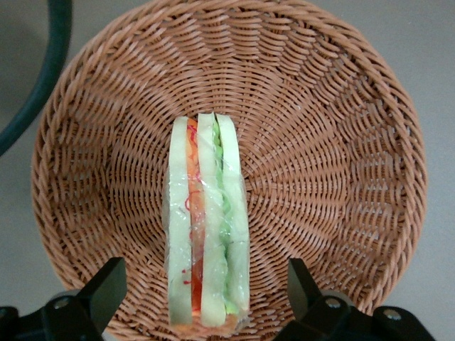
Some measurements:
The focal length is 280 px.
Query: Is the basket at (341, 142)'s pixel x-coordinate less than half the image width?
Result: No.
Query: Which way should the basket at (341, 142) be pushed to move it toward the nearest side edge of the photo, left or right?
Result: Right.
